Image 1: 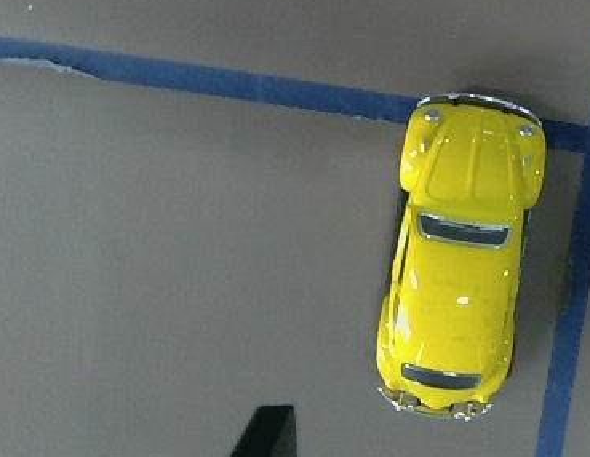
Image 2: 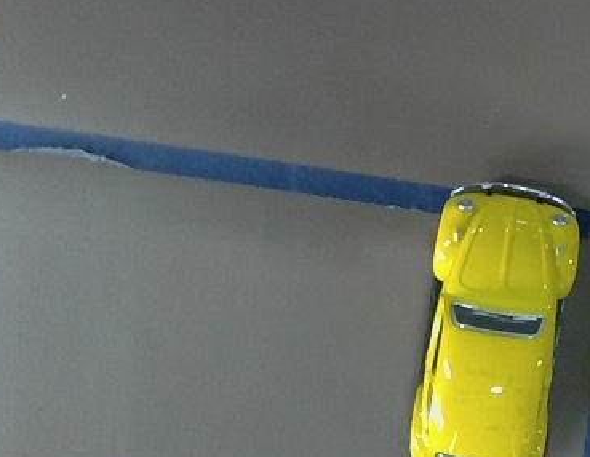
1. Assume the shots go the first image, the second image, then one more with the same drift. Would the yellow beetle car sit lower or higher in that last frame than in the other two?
lower
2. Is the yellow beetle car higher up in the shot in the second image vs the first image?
no
